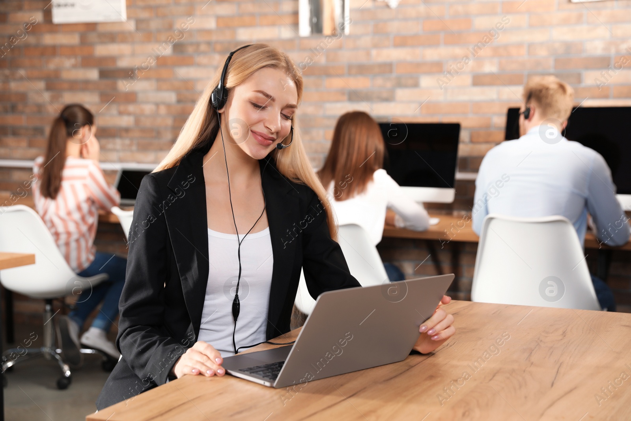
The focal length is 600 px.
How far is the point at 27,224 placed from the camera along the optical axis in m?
2.85

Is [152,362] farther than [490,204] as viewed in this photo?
No

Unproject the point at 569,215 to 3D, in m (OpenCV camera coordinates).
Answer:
(1.05, 0.02, 2.45)

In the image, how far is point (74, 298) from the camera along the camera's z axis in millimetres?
3955

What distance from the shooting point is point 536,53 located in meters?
3.26

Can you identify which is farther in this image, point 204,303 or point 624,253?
point 624,253

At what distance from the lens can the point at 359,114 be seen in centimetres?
300

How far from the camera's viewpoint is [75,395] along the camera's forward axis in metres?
2.85

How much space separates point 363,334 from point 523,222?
136cm

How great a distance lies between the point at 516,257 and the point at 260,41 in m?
2.32

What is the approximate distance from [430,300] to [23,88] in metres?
4.06

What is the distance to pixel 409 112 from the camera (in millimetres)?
3518

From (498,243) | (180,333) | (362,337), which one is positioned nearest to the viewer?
(362,337)

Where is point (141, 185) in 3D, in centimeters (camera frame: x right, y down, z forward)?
(-40, -6, 137)

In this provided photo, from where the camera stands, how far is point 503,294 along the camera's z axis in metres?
2.27

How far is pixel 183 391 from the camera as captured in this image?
0.89 m

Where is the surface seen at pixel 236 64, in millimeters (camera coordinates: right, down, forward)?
(-182, -337, 1374)

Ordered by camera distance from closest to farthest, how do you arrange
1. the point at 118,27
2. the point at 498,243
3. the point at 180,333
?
the point at 180,333
the point at 498,243
the point at 118,27

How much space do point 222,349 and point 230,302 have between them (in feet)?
0.35

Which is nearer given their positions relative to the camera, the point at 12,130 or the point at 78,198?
the point at 78,198

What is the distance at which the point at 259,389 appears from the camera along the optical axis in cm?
91

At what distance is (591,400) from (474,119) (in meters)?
2.69

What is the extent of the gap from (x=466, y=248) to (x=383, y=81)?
3.63 ft
